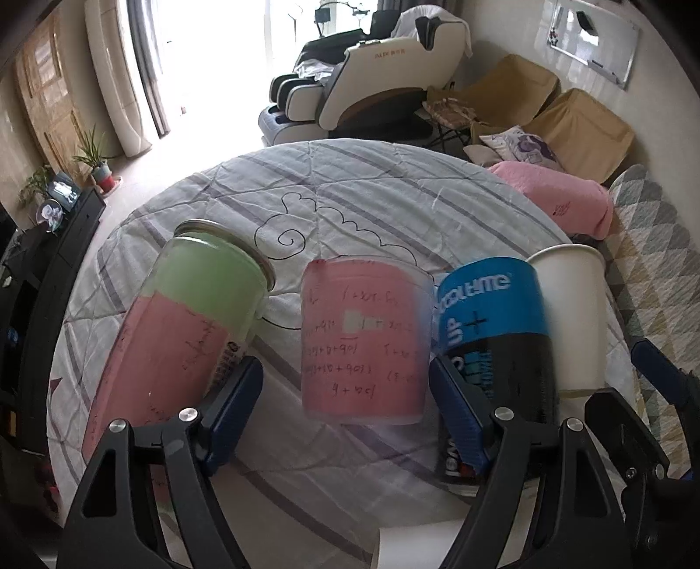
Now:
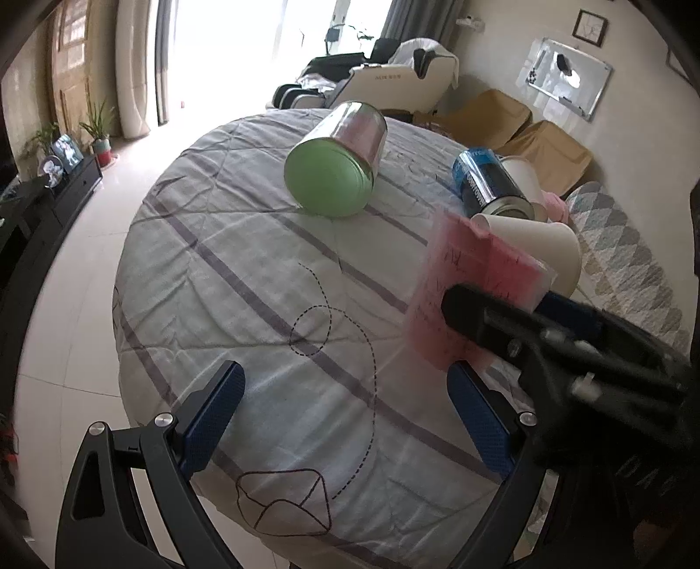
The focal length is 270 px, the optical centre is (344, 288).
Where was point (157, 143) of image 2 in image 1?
[158, 158]
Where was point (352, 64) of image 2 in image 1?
[350, 43]
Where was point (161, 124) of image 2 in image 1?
[162, 135]
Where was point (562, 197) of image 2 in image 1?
[605, 184]
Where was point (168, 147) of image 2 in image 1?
[169, 161]
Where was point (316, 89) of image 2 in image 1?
[313, 77]
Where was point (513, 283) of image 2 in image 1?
moved
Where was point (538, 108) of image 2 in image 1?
[566, 74]
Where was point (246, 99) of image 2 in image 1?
[249, 94]
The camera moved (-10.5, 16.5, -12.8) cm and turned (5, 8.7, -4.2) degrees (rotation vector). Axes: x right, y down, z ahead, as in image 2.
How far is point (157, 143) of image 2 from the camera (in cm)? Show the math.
Match in image 1: (158, 158)
Lens distortion: too large to triangulate
Depth by eye: about 151.6 cm
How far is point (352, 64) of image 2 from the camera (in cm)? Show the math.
Match in image 1: (350, 43)
Lens distortion: too large to triangulate
Depth by eye: about 151.8 cm
